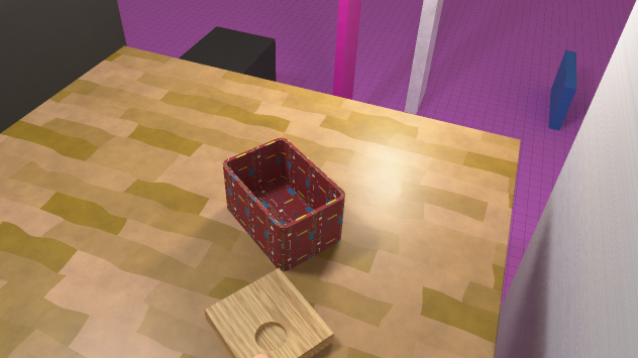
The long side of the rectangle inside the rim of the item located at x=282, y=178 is 21.5 cm.
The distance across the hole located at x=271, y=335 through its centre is 5.5 cm.
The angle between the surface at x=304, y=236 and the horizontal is 90 degrees.
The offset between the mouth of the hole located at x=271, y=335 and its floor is 1.2 cm.
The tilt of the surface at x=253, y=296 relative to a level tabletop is 0 degrees.
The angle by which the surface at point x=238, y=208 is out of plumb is 0 degrees.
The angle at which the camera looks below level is 43 degrees.
